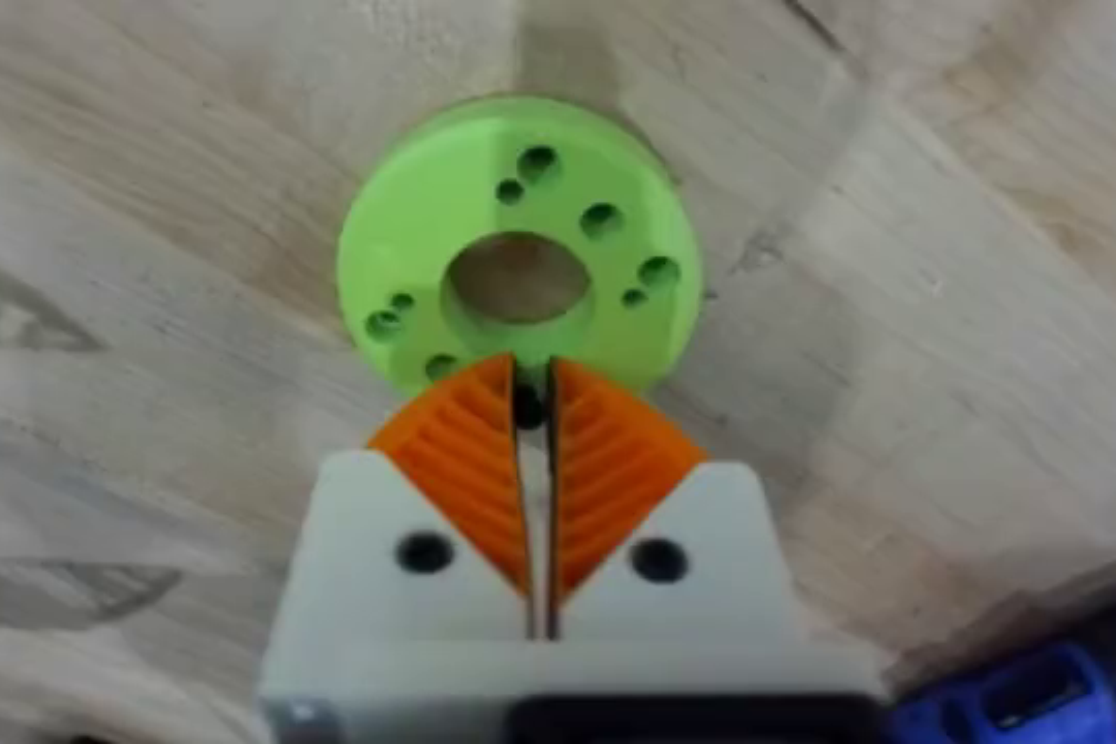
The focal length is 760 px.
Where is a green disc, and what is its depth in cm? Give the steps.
Pixel: (519, 164)
Opposite edges: (339, 247), (694, 240)
Size in the image = √((694 - 339)² + (247 - 240)²) = 355 px
Real size ≈ 8.6 cm
Depth = focal length · real size / size in the image = 760 · 8.6 / 355 = 18.4 cm
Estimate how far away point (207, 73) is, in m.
0.180
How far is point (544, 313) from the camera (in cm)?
21.4
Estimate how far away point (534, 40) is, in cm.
17.5
